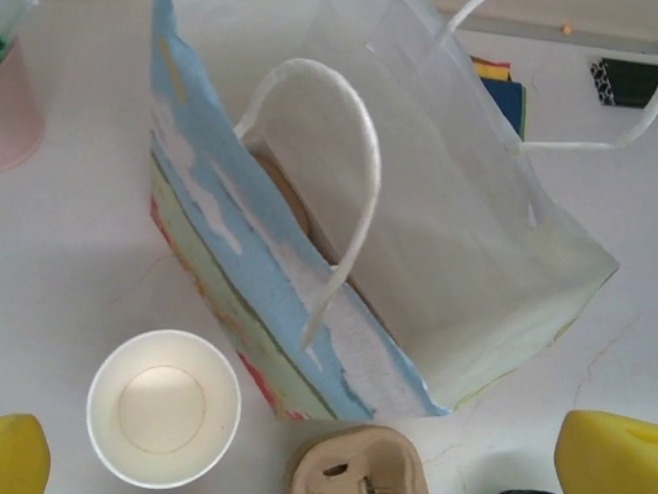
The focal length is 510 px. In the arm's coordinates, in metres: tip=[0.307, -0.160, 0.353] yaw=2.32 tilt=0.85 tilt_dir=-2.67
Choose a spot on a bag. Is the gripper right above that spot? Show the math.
Bag: at (324, 121)
Spot straight below the gripper: (178, 443)
Error right in the picture ≈ 0.076 m
Error up in the picture ≈ 0.207 m
Picture right, in the arm's axes = (cos(yaw), sin(yaw)) = (cos(2.32), sin(2.32)) = (-0.681, 0.732)
Picture up, in the arm's axes = (-sin(yaw), cos(yaw)) = (-0.732, -0.681)
Move = error right × picture right + error up × picture up = 0.076 × (-0.681, 0.732) + 0.207 × (-0.732, -0.681) = (-0.203, -0.085) m
Target = tip + move = (0.307, -0.160) + (-0.203, -0.085) = (0.104, -0.245) m
Length of the move = √((-0.203)² + (-0.085)²) = 0.220 m
Lined up (within 0.02 m)? 0.220 ≥ 0.02, so no
